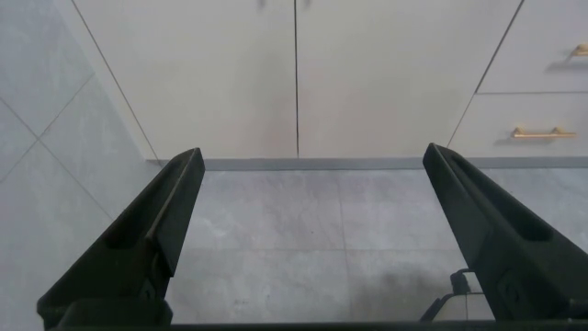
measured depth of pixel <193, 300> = 75.3cm
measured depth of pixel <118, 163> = 76.0cm
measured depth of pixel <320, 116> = 75.6cm
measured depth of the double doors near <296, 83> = 68.0cm
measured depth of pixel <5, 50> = 46.2cm
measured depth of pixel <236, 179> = 99.3cm
